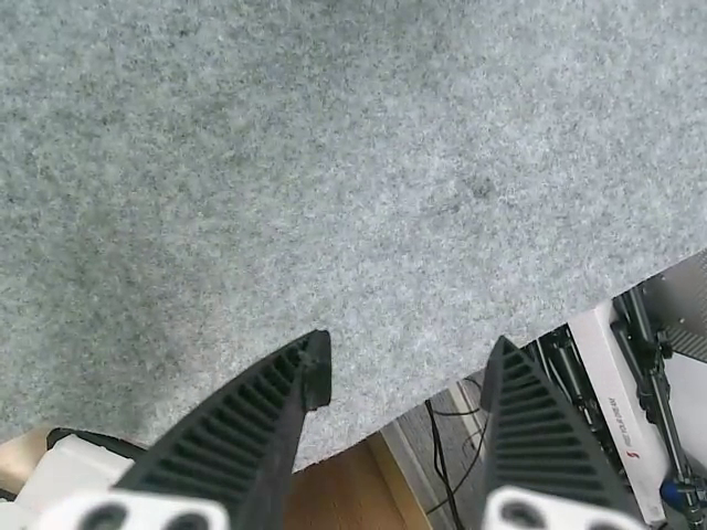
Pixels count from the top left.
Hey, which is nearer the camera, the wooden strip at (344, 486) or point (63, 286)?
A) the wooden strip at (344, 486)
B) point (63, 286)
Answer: B)
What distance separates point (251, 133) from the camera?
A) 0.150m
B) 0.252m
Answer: B)
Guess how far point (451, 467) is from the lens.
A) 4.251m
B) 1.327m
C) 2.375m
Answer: B)
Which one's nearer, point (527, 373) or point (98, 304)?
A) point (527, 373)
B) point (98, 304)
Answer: A)
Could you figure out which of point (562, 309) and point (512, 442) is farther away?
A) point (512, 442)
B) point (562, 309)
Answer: B)
